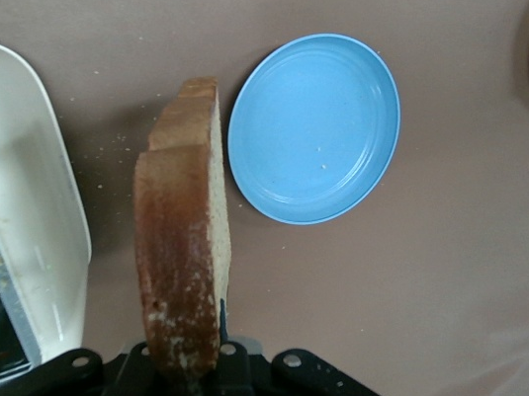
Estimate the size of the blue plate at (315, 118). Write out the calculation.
Physical size ≈ 19.7 cm
Edges: (270, 217), (357, 42)
Size in the image = √((357 - 270)² + (217 - 42)²) = 195 px
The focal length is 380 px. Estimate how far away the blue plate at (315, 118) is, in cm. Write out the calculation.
Distance = focal length × physical size / size in the image = 380 × 19.7 / 195 = 38.4 cm
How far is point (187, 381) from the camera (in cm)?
10.0
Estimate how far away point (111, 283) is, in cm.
40.0
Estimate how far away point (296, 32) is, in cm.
37.8
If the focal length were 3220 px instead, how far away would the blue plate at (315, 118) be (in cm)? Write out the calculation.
Distance = focal length × physical size / size in the image = 3220 × 19.7 / 195 = 325.3 cm
